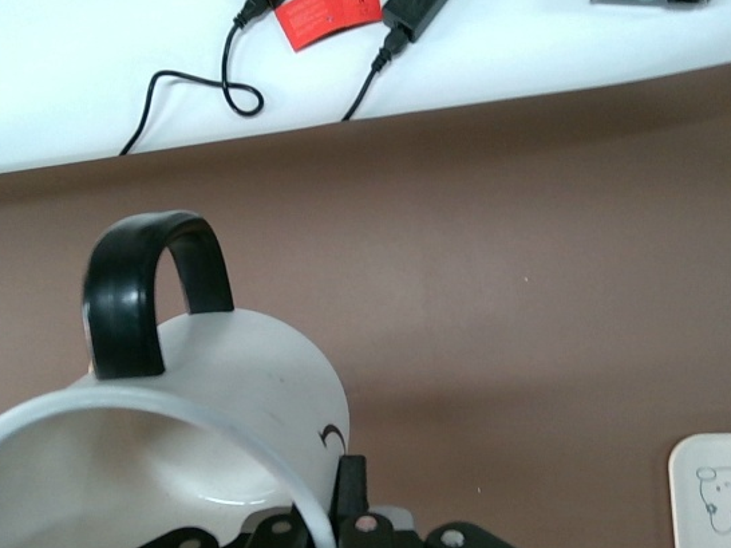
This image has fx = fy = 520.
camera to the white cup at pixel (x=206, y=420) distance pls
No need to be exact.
The white cup at pixel (x=206, y=420) lies at roughly 11 cm from the camera.
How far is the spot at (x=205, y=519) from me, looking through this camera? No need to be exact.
Seen from the camera, the spot at (x=205, y=519) lies at a depth of 18 cm.
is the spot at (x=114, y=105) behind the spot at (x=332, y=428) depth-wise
Yep
